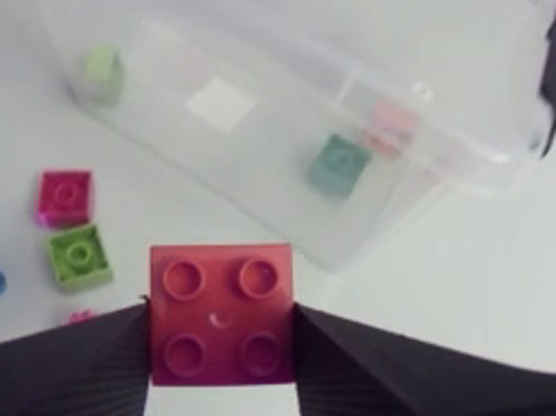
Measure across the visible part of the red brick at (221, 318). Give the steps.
Real span ≈ 2.9 cm
Opposite edges: (221, 246), (221, 385)
Apparent span = 385 − 246 = 139 px
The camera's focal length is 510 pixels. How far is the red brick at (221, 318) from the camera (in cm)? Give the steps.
Depth = focal length × real span / apparent span = 510 × 2.9 / 139 = 10.6 cm
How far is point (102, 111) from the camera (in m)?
0.345
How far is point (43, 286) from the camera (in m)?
0.291
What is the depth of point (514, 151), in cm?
15.0
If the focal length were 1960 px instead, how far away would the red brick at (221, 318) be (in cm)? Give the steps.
Depth = focal length × real span / apparent span = 1960 × 2.9 / 139 = 40.9 cm
